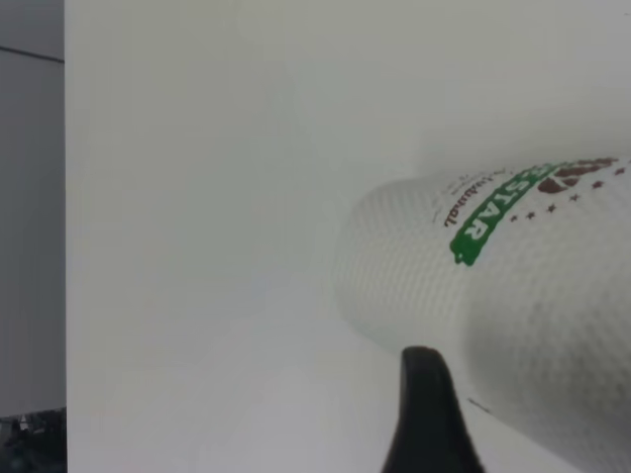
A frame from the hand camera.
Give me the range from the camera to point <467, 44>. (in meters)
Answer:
0.233 meters
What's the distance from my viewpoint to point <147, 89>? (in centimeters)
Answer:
40.7 centimeters
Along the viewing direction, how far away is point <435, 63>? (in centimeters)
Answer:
24.4 centimeters
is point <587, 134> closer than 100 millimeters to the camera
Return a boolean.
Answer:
false
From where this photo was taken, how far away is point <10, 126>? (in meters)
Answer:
0.701 meters
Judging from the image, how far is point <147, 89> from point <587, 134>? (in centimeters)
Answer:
29.1 centimeters
